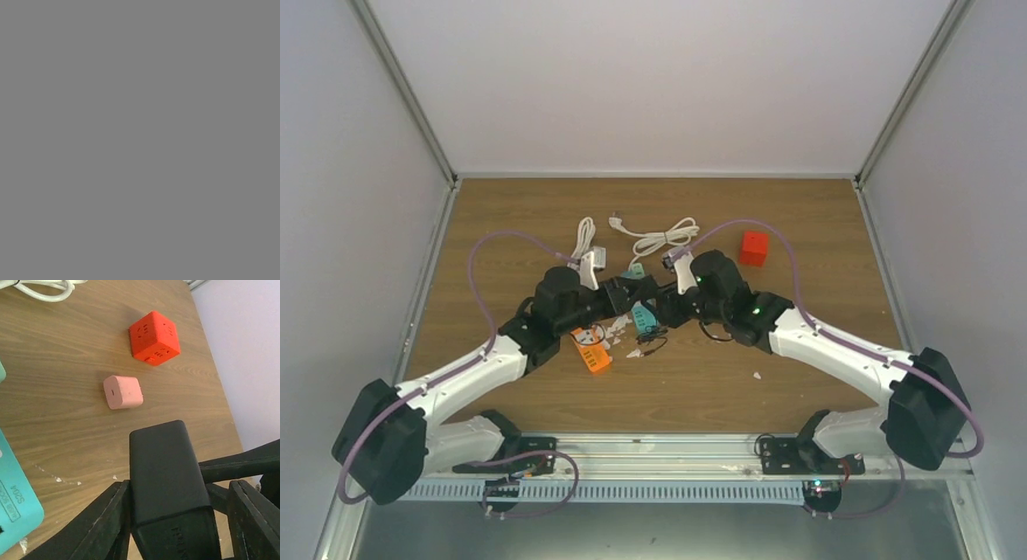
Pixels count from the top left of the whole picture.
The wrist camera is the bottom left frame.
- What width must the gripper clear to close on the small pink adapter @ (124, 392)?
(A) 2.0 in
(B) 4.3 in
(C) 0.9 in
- A
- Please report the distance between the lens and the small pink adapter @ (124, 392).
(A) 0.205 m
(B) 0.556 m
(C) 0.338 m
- C
